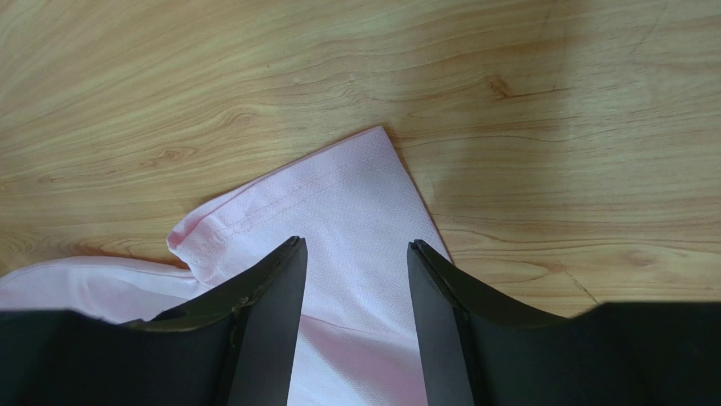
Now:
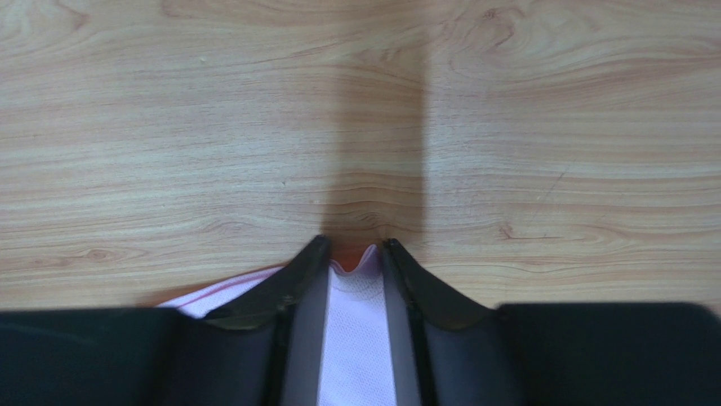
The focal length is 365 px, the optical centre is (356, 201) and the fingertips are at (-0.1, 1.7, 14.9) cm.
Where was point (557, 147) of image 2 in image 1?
out of view
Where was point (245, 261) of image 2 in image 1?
[261, 152]
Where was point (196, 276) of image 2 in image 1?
[232, 168]
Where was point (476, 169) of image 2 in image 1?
[442, 10]
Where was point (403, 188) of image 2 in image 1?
[371, 51]
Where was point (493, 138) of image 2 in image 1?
out of view
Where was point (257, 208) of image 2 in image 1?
[255, 97]
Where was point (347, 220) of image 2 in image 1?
[329, 97]
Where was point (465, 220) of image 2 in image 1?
[447, 79]
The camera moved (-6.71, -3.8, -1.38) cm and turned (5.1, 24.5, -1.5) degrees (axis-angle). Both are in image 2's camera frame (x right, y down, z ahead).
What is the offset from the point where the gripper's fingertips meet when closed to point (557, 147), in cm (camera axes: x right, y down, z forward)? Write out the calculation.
In image 1: out of view, so can't triangulate
Depth by eye ≈ 13.1 cm
Right of the camera = (x − centre x) × depth / focal length = (557 − 356) × 13.1 / 365 = 7.2 cm
Down from the camera = (y − centre y) × depth / focal length = (147 − 201) × 13.1 / 365 = -1.9 cm
From the fingertips = (right, down, depth) − fingertips = (7.2, -1.9, 13.1) − (-0.1, 1.7, 14.9) = (7.3, -3.6, -1.8) cm
Is that point where the fingertips would close? no
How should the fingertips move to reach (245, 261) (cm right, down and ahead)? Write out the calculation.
In image 1: (261, 152)
Lens distortion: small
Without the rotation = (261, 152) rotated by (-5.1, -24.5, 1.5) degrees = (63, 172)
Disparity in x = 63 − 245 = -182 px
Pixels from centre = 63 − 356 = -293 px
Depth = (focal length × move right − pixels from centre × move ahead) / disparity = (365 × (-6.71) − (-293) × (-1.38)) / (-182) = (-2449.15 − 404.34) / (-182) = -2853.49 / (-182) = 15.7 cm
Right of the camera = (x − centre x) × depth / focal length = (245 − 356) × 15.7 / 365 = -4.8 cm
Down from the camera = (y − centre y) × depth / focal length = (261 − 201) × 15.7 / 365 = 2.6 cm
From the fingertips = (right, down, depth) − fingertips = (-4.8, 2.6, 15.7) − (-0.1, 1.7, 14.9) = (-4.7, 0.9, 0.8) cm
Is that point where the fingertips would close? maybe
